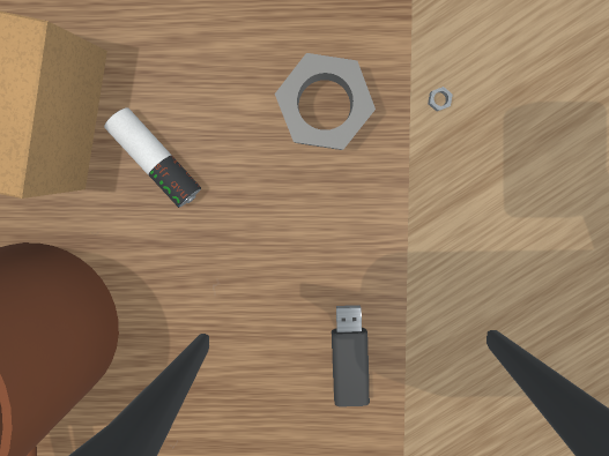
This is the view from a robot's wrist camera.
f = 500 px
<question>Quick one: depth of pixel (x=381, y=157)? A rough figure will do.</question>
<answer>Maybe 24 cm.</answer>
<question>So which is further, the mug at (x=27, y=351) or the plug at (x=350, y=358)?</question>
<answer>Probably the plug.</answer>
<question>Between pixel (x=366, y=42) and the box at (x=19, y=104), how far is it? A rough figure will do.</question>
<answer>It's about 15 cm.</answer>
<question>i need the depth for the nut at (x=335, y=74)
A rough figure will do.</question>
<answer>About 21 cm.</answer>
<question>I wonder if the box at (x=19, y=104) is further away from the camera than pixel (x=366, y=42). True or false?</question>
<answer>False</answer>
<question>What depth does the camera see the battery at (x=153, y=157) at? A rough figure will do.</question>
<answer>The battery at (x=153, y=157) sits about 23 cm away.</answer>
